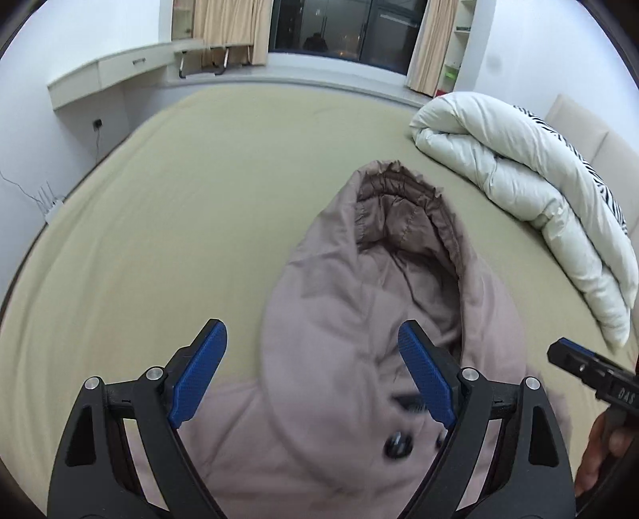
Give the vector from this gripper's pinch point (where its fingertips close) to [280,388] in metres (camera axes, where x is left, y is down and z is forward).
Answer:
(0.022, 0.050, 0.018)

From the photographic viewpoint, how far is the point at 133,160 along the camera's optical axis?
39.2 centimetres

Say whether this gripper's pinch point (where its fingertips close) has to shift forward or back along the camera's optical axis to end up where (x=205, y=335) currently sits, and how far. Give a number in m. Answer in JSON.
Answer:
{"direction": "back", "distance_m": 0.040}

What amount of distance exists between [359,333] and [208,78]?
2.084m

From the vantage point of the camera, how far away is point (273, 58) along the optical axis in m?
1.882

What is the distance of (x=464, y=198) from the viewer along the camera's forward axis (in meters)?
0.493

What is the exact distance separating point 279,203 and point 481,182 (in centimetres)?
53.2

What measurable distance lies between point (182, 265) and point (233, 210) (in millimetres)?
113

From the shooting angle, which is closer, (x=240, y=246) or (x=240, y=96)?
(x=240, y=246)

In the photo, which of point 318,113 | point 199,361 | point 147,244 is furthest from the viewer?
point 318,113

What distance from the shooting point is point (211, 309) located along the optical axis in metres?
0.223

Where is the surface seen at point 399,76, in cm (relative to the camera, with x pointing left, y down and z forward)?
(-96.3, -206.6, 209.6)

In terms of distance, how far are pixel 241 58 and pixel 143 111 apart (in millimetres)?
1032

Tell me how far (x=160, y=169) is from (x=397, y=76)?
283.2cm

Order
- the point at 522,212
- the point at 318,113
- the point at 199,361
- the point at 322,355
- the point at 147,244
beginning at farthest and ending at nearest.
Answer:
the point at 318,113
the point at 522,212
the point at 147,244
the point at 322,355
the point at 199,361

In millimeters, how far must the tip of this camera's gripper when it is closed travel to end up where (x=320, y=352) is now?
46

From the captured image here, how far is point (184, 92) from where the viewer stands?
4.652 feet

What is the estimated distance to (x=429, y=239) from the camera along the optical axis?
0.234 m

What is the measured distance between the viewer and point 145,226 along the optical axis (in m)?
0.279

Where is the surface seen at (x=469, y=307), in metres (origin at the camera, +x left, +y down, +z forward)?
(-0.132, 0.040, 0.179)

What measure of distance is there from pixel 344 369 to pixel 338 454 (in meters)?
0.062

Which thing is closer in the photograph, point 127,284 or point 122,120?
point 127,284

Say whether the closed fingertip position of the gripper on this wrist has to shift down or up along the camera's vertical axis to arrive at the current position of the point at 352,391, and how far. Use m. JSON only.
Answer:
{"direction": "down", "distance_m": 0.055}

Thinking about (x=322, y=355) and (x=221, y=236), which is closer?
(x=322, y=355)

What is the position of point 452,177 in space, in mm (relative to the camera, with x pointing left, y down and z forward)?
(-375, -225, 568)

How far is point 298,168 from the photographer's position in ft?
1.417

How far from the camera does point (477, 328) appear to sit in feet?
0.561
